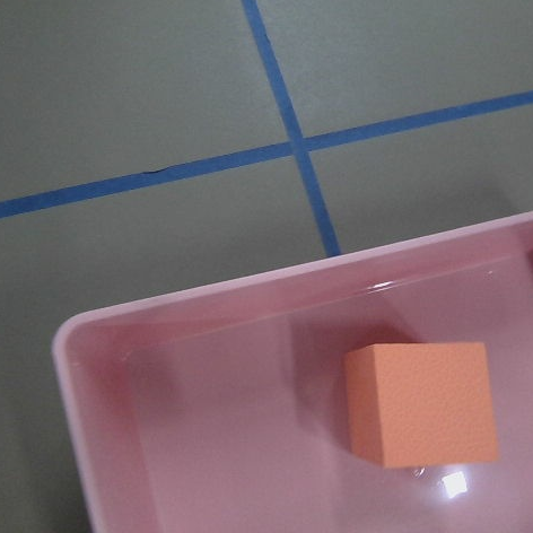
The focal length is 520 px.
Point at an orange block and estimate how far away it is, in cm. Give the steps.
Pixel: (420, 398)
Edge pixels: (349, 408), (491, 398)
Size in pixels = sqrt((491 - 349)^2 + (408 - 398)^2) = 142 px
Real size: about 8.0 cm
Distance from the camera = focal length * real size / size in pixels = 520 * 8.0 / 142 = 29.3 cm
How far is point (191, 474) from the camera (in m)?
0.299
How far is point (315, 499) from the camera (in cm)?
30.6
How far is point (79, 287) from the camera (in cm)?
31.6
